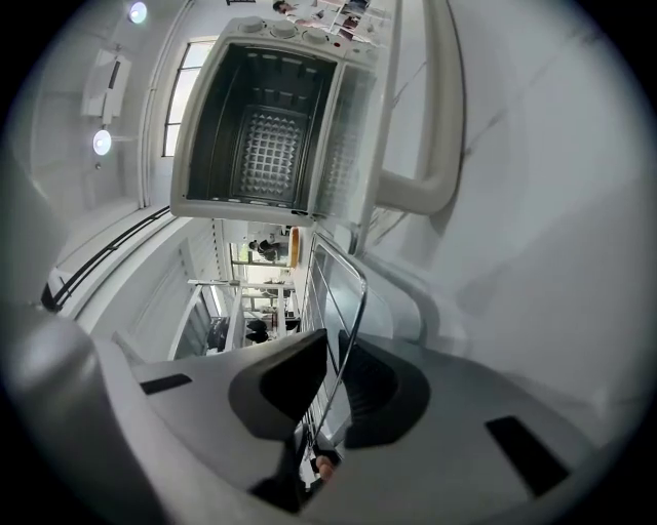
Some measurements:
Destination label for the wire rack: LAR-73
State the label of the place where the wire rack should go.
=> The wire rack should go to LAR-73.
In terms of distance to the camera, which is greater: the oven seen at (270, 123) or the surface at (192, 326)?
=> the surface at (192, 326)
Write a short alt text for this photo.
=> A gripper with black pads holds a metal wire rack near an open oven-like appliance.
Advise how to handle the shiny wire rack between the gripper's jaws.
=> Grip the rim firmly and keep it steady.
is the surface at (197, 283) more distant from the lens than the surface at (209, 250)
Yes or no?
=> no
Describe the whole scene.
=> A fisheye view shows a gripper with black finger pads around the rim of a shiny metal wire rack. Beyond it is a pale, oven-like appliance with a dark interior and knobs, next to a white surface with grey veining. A bright room with a window and round ceiling lights appears in the background.
